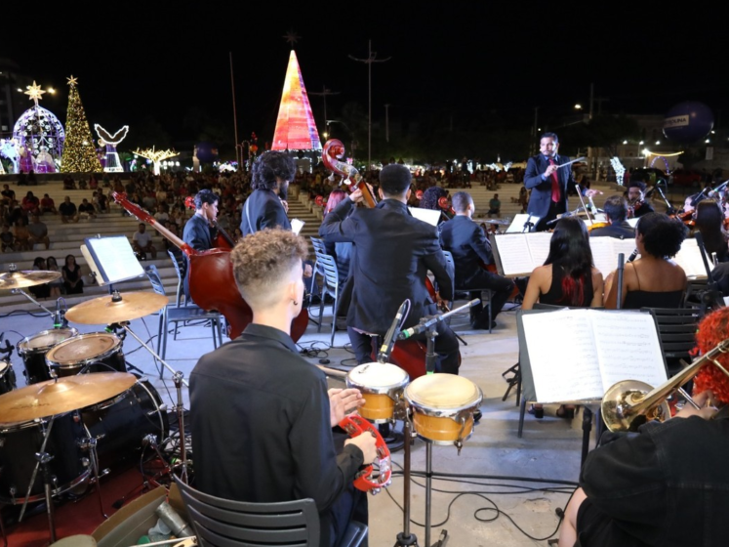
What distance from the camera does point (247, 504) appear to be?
153cm

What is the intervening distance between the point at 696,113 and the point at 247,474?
83.8ft

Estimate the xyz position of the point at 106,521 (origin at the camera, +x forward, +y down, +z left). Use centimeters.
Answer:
(210, 107, 112)

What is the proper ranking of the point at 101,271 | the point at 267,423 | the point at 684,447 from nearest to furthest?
the point at 684,447 → the point at 267,423 → the point at 101,271

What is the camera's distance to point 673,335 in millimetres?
3346

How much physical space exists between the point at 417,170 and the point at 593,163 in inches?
483

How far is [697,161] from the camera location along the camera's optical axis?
3509 cm

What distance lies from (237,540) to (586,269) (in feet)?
10.1

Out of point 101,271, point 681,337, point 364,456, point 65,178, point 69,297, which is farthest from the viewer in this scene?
point 65,178

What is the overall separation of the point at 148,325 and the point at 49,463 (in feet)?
13.7

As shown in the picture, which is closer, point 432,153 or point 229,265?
point 229,265

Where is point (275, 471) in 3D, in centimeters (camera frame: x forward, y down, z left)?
(166, 68, 30)

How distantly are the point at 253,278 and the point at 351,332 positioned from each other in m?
2.15

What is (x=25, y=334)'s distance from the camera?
6.59 metres

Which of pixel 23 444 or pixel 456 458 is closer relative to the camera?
pixel 23 444

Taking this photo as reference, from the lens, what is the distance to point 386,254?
3461 millimetres

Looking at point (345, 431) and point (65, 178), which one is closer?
point (345, 431)

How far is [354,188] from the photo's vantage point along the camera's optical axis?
462 cm

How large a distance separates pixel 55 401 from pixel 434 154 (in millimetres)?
40704

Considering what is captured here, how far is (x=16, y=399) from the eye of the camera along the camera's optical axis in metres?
2.52

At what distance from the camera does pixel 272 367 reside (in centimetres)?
164

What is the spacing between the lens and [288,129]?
15.7m

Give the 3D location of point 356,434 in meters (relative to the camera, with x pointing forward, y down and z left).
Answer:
(2.21, 0.73, 0.04)
